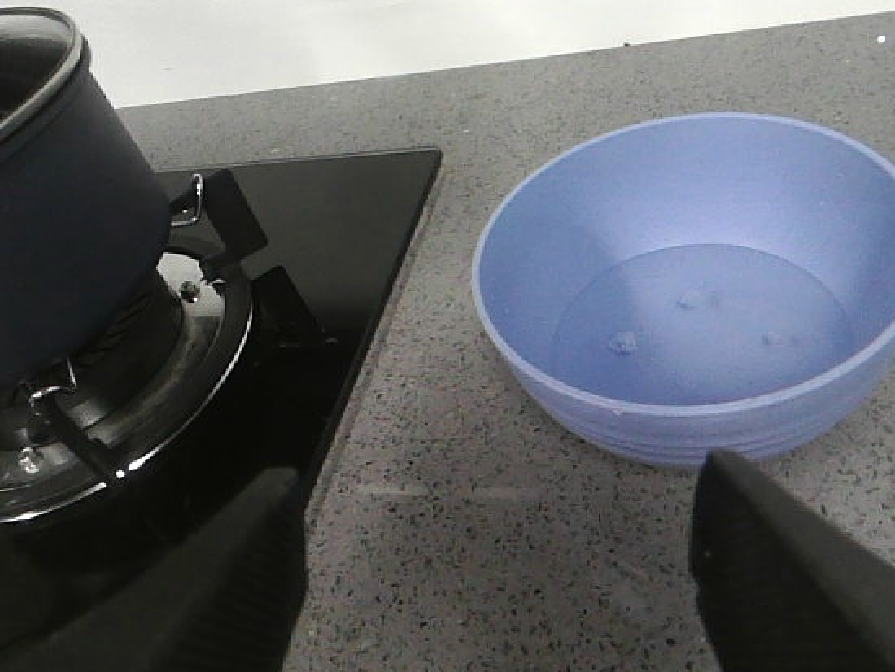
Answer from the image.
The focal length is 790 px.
### After a left-right mirror of this image, would the part of the bowl located at 702,279 sit in the right or left half?
A. right
B. left
B.

### Suppose a robot drags the pot located at 49,222 a little to the right. Relative to the image, is that away from the centre or toward the centre?
A. away from the centre
B. toward the centre
B.

### Which of the image's two halves, right or left, should you print if you want the part of the pot located at 49,222 in the print?
A. left
B. right
A.

